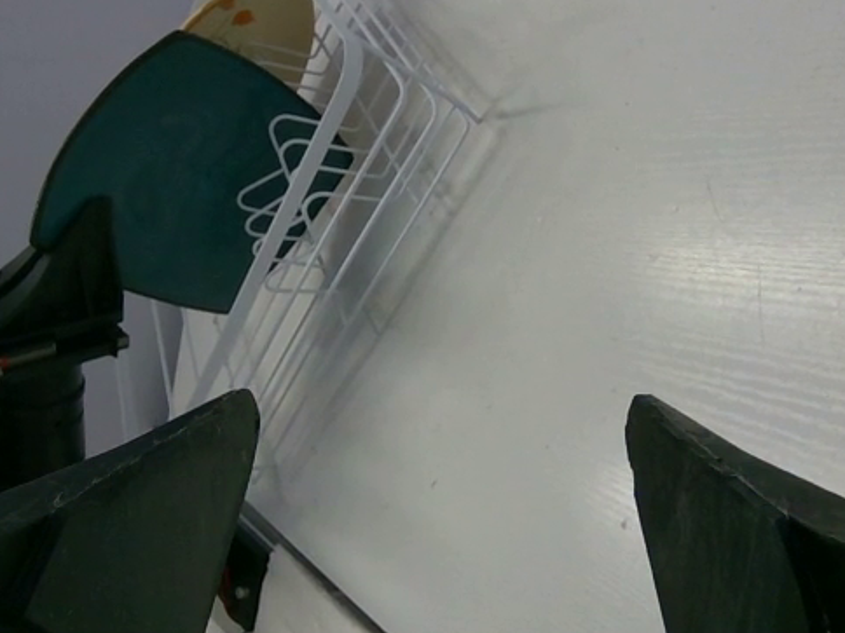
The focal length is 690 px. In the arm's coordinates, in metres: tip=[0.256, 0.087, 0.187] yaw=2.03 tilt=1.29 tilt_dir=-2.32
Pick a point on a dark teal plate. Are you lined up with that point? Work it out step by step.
Dark teal plate: at (168, 142)
Spot straight below the gripper: (812, 440)
Error right in the picture ≈ -0.312 m
Error up in the picture ≈ 0.197 m
Picture right, in the arm's axes = (cos(yaw), sin(yaw)) = (cos(2.03), sin(2.03)) = (-0.443, 0.896)
Picture up, in the arm's axes = (-sin(yaw), cos(yaw)) = (-0.896, -0.443)
Move = error right × picture right + error up × picture up = -0.312 × (-0.443, 0.896) + 0.197 × (-0.896, -0.443) = (-0.038, -0.367) m
Target = tip + move = (0.256, 0.087) + (-0.038, -0.367) = (0.218, -0.280) m
Distance to move = √((-0.038)² + (-0.367)²) = 0.369 m
Lined up (within 0.02 m)? 0.369 ≥ 0.02, so no
